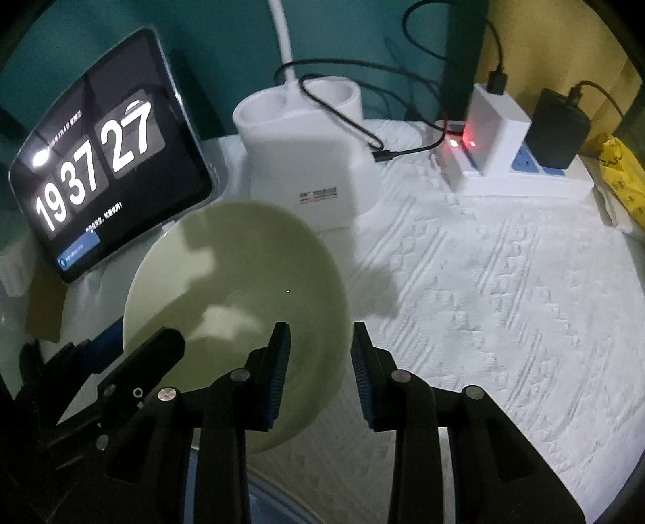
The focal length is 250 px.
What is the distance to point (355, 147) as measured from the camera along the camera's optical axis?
0.17 m

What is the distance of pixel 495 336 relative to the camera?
4.96 inches

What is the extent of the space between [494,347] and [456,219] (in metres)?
0.10

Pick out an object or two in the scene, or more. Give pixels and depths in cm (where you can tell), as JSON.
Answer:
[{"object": "yellow bag", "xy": [621, 177]}, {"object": "pale green plate", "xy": [234, 282], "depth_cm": 15.0}]

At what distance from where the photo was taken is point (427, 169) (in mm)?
183

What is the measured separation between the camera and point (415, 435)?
5.0 cm

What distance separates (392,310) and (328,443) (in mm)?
92

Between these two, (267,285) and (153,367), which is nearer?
(153,367)

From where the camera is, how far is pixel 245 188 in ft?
0.66

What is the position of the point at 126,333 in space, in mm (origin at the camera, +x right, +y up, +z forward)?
(-102, -37, 98)

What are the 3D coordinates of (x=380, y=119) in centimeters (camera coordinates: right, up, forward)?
(5.9, 13.8, 20.5)

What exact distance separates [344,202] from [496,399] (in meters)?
0.17

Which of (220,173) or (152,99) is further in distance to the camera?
(220,173)

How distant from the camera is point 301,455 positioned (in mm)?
118

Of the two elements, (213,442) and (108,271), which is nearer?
(213,442)

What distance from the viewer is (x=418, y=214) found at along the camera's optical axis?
0.555ft

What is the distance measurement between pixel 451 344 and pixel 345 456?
94mm

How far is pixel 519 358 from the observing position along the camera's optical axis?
4.55 inches
